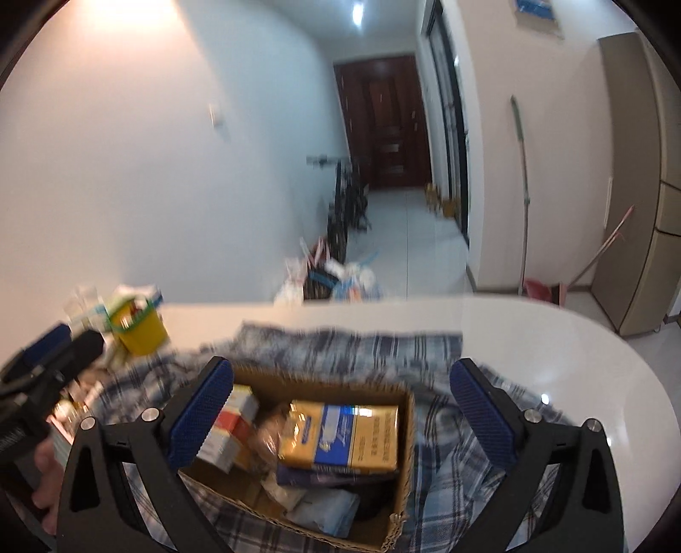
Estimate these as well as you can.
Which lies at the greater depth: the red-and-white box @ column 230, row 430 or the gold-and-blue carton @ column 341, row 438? The red-and-white box is farther.
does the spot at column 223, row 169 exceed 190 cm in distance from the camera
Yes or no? no
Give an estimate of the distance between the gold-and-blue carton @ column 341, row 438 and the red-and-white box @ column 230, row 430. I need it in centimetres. Around 10.5 cm.
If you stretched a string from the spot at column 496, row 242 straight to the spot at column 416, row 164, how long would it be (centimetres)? It comes to 271.9 cm.
